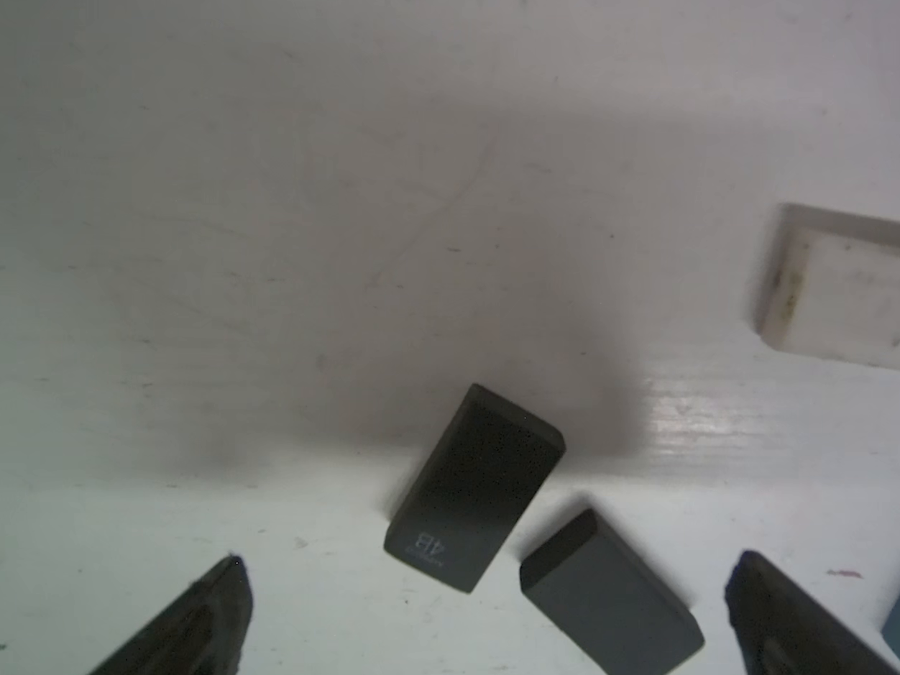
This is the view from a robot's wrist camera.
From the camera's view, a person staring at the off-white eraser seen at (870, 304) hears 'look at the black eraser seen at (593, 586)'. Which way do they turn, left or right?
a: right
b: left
b
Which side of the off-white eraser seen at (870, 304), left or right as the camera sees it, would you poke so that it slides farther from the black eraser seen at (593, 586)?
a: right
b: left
b
